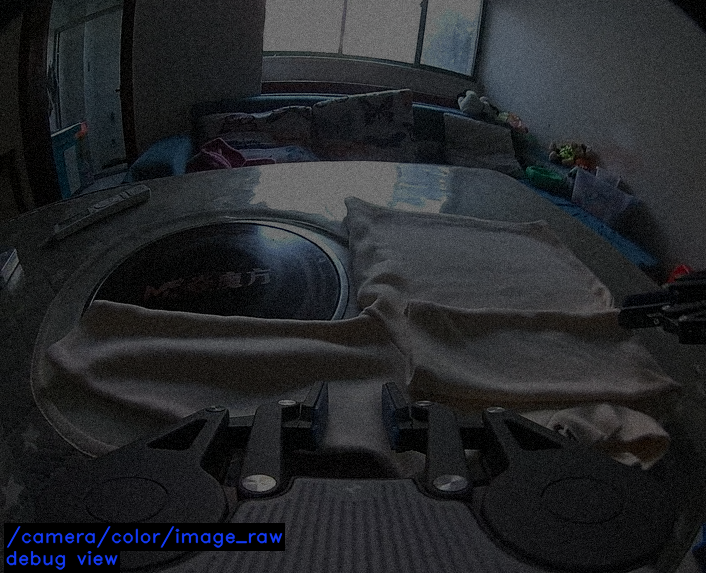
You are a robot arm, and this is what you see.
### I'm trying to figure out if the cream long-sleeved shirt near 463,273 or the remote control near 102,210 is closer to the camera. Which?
The cream long-sleeved shirt.

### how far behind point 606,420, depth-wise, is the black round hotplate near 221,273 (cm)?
11.5 centimeters.

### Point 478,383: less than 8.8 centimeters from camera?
No.

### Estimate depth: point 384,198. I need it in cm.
42.9 centimeters.

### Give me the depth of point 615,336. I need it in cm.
23.0 centimeters.

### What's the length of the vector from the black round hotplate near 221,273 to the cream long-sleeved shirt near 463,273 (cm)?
21.8 centimeters.

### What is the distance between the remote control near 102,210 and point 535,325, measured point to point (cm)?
52.1 centimeters.

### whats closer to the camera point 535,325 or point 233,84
Point 535,325.

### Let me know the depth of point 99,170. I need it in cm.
268.0 centimeters.

